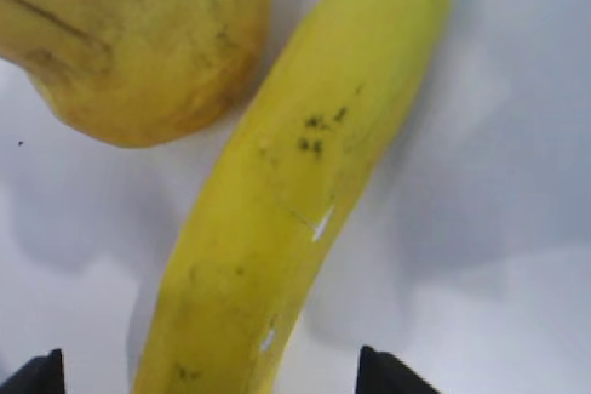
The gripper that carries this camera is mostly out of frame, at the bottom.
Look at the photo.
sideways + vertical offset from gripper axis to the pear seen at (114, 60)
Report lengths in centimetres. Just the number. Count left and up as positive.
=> 1.9, 6.1
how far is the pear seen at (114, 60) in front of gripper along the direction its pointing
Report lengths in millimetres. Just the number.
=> 39
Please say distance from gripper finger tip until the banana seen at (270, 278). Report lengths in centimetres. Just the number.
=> 3.1
